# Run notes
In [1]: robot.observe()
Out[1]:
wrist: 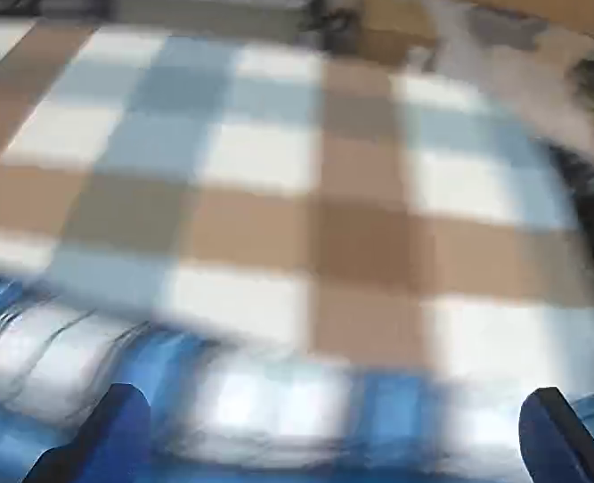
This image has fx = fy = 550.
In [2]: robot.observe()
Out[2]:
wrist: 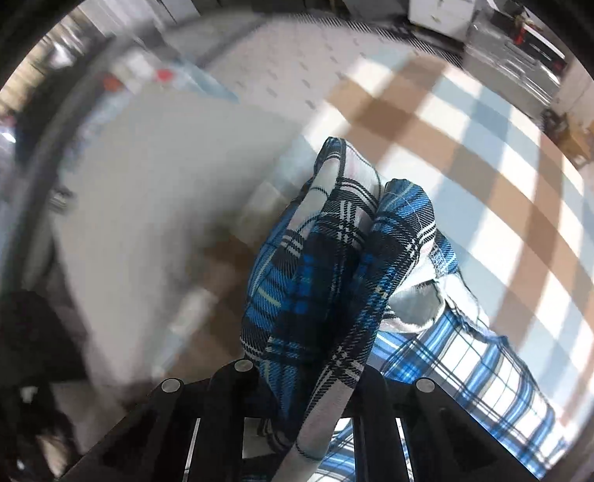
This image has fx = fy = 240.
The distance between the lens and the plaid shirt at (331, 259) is 7.4 centimeters.
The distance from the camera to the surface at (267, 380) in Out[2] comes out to 7.0 centimeters.
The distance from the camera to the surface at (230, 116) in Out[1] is 37.8 centimeters.
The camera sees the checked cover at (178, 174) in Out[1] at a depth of 33.2 centimeters.
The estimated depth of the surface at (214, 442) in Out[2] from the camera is 4.1 centimeters.
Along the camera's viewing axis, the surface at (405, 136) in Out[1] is 38.3 centimeters out.
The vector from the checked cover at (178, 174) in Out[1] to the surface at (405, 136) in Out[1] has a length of 16.1 centimeters.
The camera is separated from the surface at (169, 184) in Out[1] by 32.5 centimeters.
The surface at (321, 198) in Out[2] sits 8.3 centimeters from the camera.
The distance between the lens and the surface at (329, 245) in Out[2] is 7.5 centimeters.
